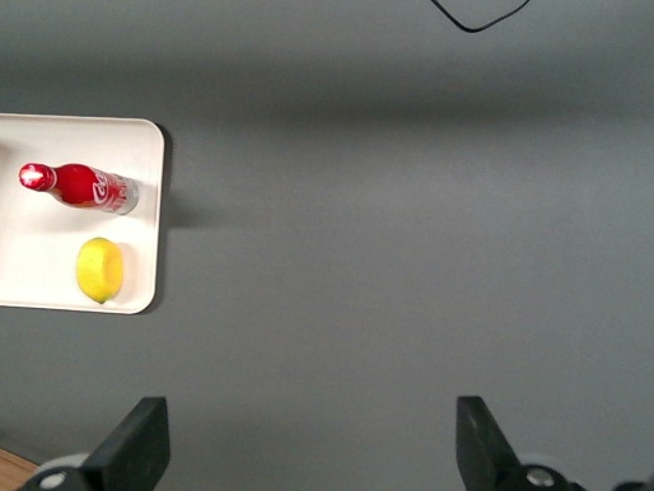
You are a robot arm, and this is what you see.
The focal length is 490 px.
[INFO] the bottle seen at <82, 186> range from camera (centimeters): 55
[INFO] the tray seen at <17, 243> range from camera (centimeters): 69
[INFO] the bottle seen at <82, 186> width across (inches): 2
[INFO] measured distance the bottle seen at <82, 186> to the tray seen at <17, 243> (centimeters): 22
